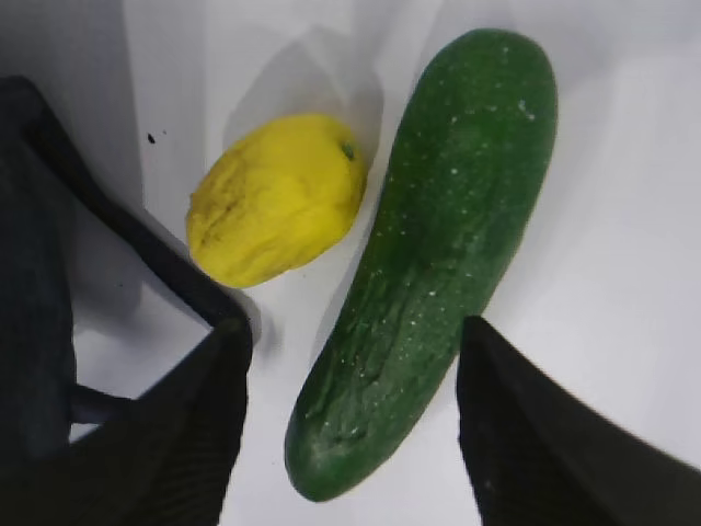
wrist view, fingers at the cucumber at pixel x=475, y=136, up or down?
=> up
Estimate how much forward motion is left before the fingertips come level with the cucumber. Use mm. Just the number.
=> 61
How far ahead along the tool axis is the lemon from the TCP? Use mm. Just the number.
=> 85
Can you confirm the lemon lies to the right of the end effector?
=> no
Does the cucumber lie left or right of the jaws?
=> right
